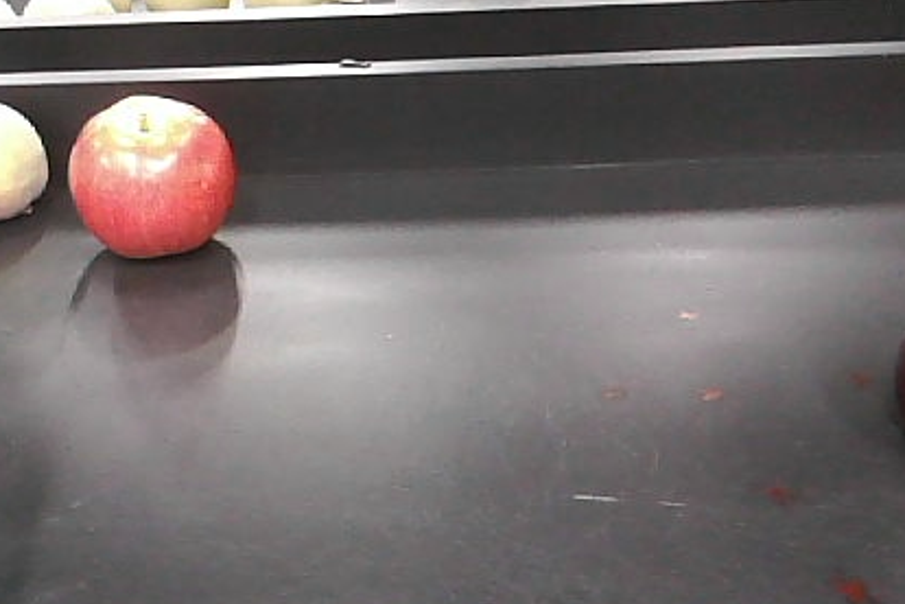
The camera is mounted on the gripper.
**To grasp the glossy red apple at (149, 160), what opening width is needed, in centimetres? Roughly is fine. Return JSON.**
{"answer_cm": 10}

